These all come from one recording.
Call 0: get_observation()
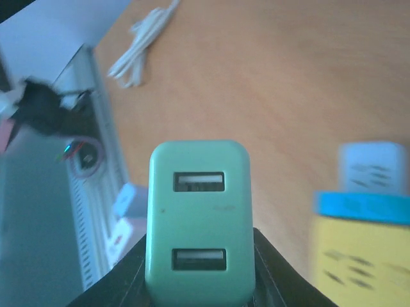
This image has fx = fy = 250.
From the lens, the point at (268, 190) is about 287mm away.
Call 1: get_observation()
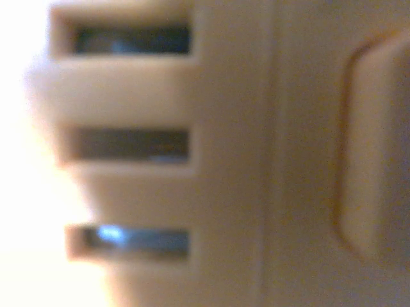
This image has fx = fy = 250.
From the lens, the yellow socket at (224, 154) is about 47mm away.
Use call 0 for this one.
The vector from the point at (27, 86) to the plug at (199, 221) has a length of 512mm.
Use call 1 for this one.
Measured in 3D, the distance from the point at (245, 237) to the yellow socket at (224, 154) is 17mm.
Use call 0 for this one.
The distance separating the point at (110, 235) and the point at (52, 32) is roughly 584mm.
